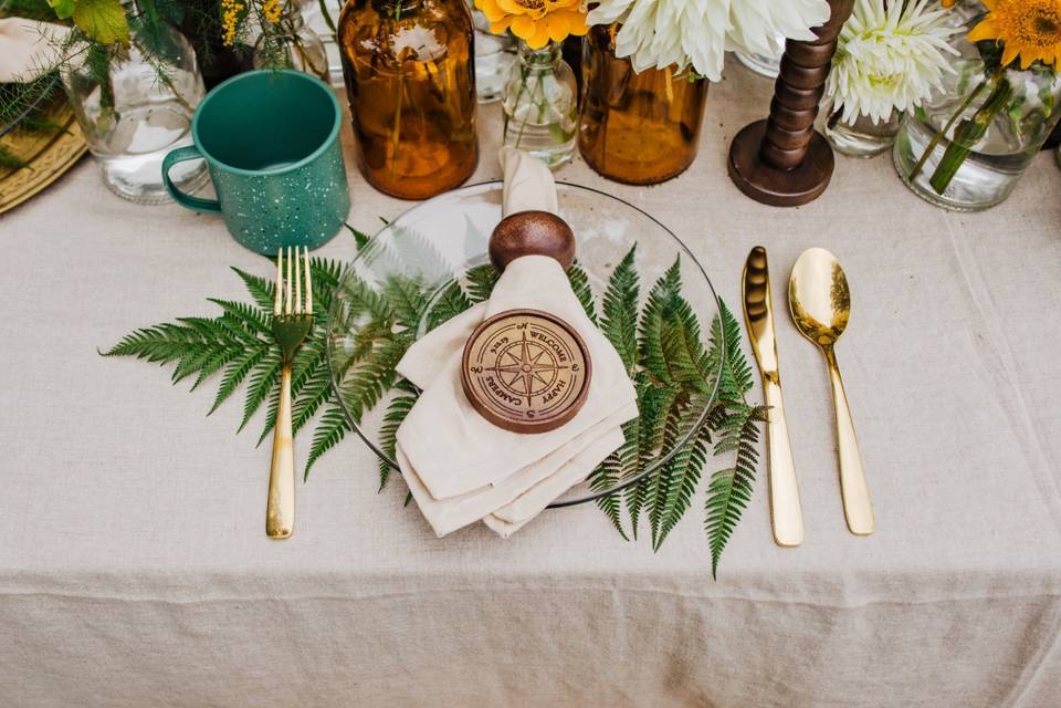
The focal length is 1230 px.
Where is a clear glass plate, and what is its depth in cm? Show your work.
Location: (458, 251)
Edge pixels: (332, 304), (713, 288)
Apparent size = sqrt((713 - 332)^2 + (304 - 288)^2) = 381 px
Actual size: about 27.5 cm
Depth = focal length * actual size / apparent size = 1230 * 27.5 / 381 = 88.8 cm
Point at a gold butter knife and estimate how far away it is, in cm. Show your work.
Location: (771, 394)
Edge pixels: (754, 248), (791, 544)
Apparent size = sqrt((791 - 754)^2 + (544 - 248)^2) = 298 px
Actual size: about 20.4 cm
Depth = focal length * actual size / apparent size = 1230 * 20.4 / 298 = 84.2 cm
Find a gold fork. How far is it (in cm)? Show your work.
Location: (290, 342)
Edge pixels: (279, 537), (296, 249)
Apparent size = sqrt((296 - 279)^2 + (537 - 249)^2) = 289 px
Actual size: about 19.5 cm
Depth = focal length * actual size / apparent size = 1230 * 19.5 / 289 = 83.0 cm
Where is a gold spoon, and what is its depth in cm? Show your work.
Location: (823, 330)
Edge pixels: (810, 248), (863, 533)
Apparent size = sqrt((863 - 810)^2 + (533 - 248)^2) = 290 px
Actual size: about 20.8 cm
Depth = focal length * actual size / apparent size = 1230 * 20.8 / 290 = 88.2 cm
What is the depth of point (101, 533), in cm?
81.0
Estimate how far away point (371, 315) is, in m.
0.857
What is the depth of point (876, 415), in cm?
85.1
